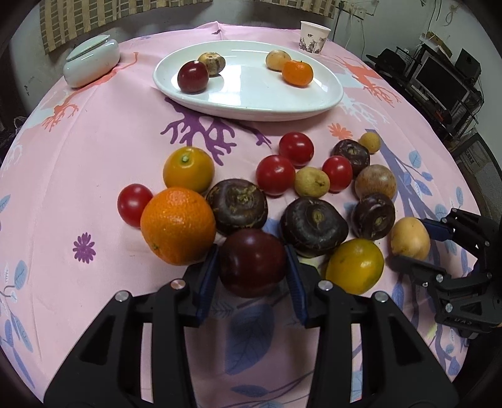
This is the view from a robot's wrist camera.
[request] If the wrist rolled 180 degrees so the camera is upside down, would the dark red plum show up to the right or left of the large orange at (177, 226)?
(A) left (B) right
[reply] (A) left
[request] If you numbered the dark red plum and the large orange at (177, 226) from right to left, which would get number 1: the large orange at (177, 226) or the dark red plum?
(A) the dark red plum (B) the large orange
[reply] (A) the dark red plum
